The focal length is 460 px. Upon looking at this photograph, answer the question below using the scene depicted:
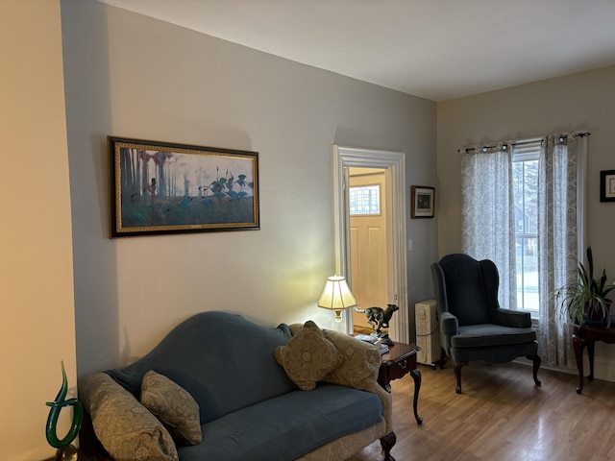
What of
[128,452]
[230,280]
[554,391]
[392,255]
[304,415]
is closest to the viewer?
[128,452]

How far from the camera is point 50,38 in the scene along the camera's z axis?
208cm

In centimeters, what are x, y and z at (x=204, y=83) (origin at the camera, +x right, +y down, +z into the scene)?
(-66, -95, 296)

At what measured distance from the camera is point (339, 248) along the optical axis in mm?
3811

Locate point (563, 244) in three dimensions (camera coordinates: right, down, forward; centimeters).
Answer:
(227, 12, 409)

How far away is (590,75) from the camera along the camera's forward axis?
3.99 metres

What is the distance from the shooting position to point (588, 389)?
12.5ft

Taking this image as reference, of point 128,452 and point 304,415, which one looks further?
point 304,415

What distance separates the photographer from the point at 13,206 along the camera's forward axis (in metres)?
2.00

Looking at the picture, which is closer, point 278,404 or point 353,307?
point 278,404

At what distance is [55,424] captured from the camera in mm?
1942

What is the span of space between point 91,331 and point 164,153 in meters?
1.09

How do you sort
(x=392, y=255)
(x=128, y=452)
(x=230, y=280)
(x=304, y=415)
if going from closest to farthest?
(x=128, y=452) → (x=304, y=415) → (x=230, y=280) → (x=392, y=255)

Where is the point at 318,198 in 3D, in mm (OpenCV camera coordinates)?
(88, -258, 3691)

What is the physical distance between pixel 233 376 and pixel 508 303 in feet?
9.82

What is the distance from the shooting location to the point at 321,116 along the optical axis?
12.2ft

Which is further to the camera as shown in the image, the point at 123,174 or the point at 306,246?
the point at 306,246

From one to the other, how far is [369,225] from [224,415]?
11.3 ft

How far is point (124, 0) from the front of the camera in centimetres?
250

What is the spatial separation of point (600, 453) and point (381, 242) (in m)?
3.01

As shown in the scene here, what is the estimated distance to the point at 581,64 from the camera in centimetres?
384

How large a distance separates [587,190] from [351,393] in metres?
2.86

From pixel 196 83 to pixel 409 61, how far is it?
1699mm
